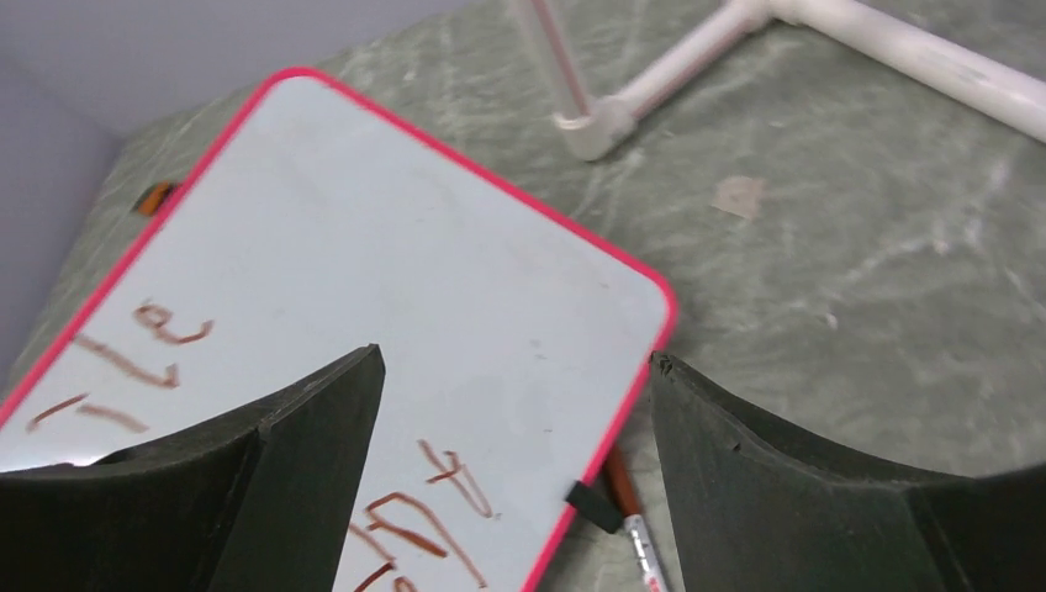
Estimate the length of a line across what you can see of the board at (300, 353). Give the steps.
Physical size ≈ 28.1 cm
Endpoints: (128, 252), (574, 515)
Size in pixels = √((574 − 128)² + (515 − 252)²) = 518 px
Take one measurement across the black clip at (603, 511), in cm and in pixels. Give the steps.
Physical size ≈ 3.3 cm
Endpoints: (571, 490), (622, 524)
Size in pixels = √((622 − 571)² + (524 − 490)²) = 61 px
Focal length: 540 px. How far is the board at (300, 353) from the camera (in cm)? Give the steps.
Distance from the camera = focal length × physical size ÷ size in pixels = 540 × 28.1 ÷ 518 = 29.3 cm
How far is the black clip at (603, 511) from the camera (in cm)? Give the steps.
Distance from the camera = focal length × physical size ÷ size in pixels = 540 × 3.3 ÷ 61 = 29.2 cm
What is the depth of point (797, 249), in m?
0.335
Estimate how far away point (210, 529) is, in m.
0.072
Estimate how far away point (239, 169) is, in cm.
30.2
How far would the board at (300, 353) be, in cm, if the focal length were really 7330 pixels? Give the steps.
Distance from the camera = focal length × physical size ÷ size in pixels = 7330 × 28.1 ÷ 518 = 397.6 cm
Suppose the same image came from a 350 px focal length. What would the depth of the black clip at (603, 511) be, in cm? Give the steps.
Distance from the camera = focal length × physical size ÷ size in pixels = 350 × 3.3 ÷ 61 = 18.9 cm
